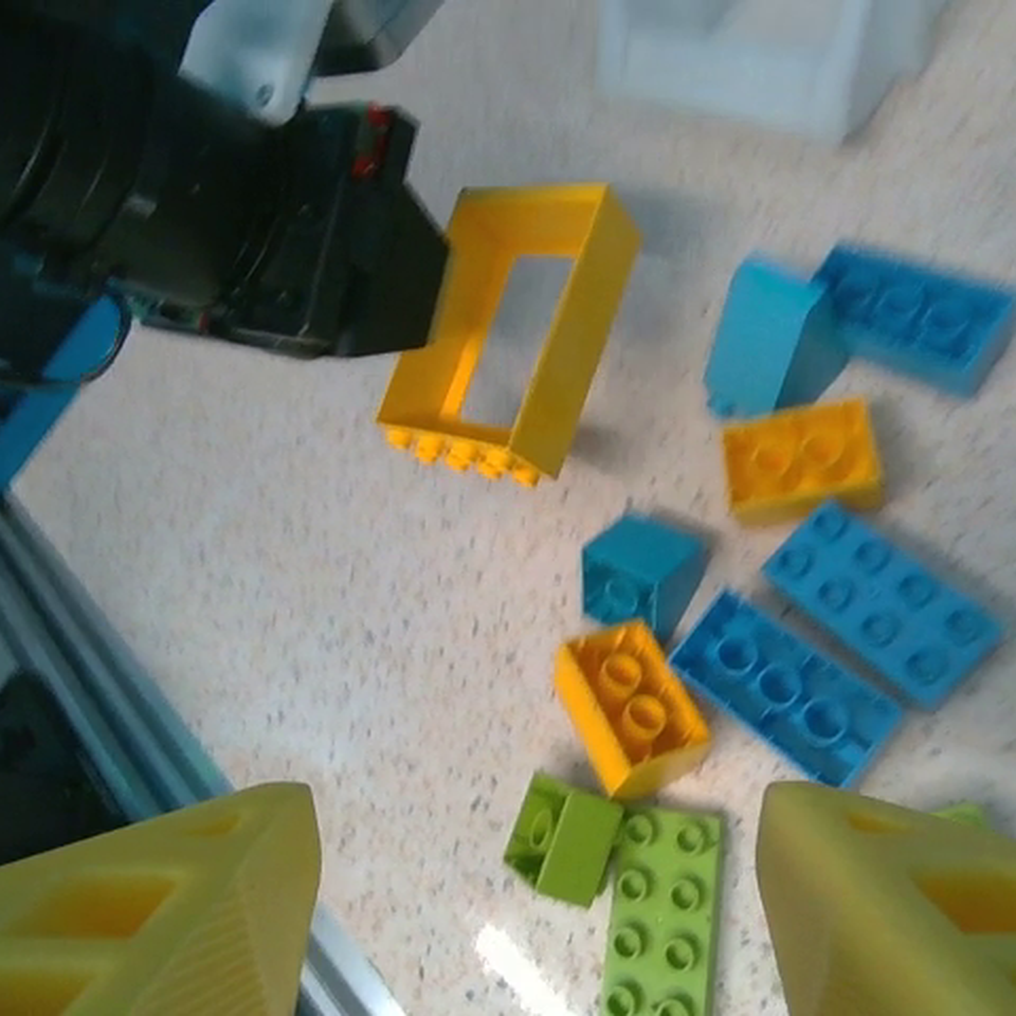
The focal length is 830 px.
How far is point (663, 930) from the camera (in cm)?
24.6
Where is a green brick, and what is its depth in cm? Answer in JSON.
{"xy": [559, 845], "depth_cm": 24.5}
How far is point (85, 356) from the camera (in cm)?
57.4
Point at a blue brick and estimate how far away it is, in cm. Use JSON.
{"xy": [809, 708], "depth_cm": 23.9}
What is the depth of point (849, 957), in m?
0.07
